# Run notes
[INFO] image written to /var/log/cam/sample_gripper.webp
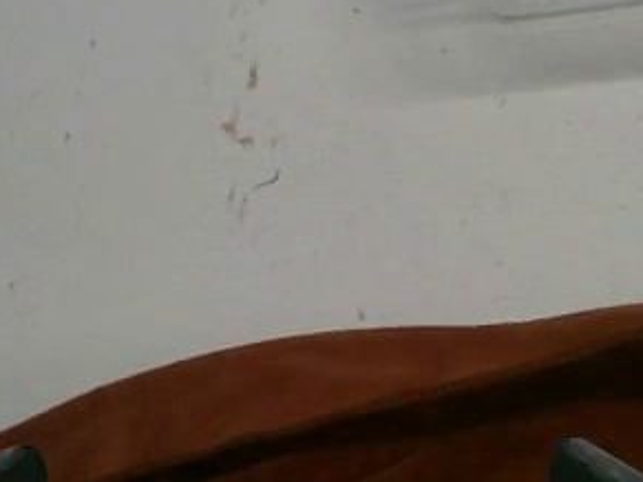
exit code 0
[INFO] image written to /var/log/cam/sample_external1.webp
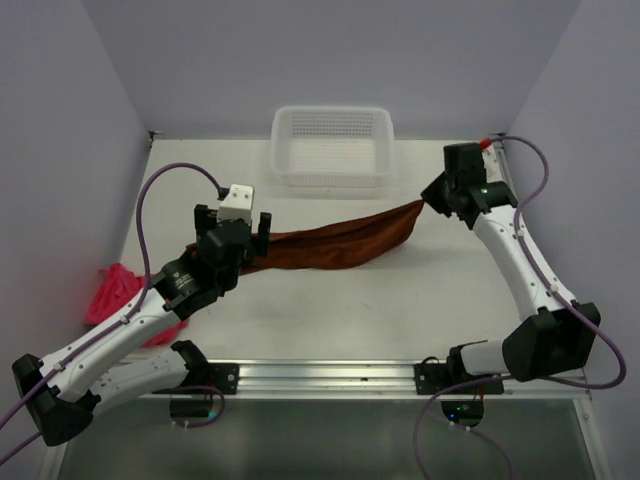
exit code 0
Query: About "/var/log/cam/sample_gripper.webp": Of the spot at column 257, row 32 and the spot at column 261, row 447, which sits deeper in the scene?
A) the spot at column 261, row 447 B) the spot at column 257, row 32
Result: B
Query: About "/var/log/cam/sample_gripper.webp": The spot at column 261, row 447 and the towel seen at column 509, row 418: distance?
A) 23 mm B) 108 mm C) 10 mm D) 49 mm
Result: B
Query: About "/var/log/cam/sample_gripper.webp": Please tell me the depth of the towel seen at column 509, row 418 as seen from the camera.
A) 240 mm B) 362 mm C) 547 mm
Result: B
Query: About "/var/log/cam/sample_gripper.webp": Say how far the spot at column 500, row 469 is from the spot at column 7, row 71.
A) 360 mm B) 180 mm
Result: A
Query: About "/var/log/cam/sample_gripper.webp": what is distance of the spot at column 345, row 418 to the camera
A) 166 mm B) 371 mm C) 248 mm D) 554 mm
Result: B
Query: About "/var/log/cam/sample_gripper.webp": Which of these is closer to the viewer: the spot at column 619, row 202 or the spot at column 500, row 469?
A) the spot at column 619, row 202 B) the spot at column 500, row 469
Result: B
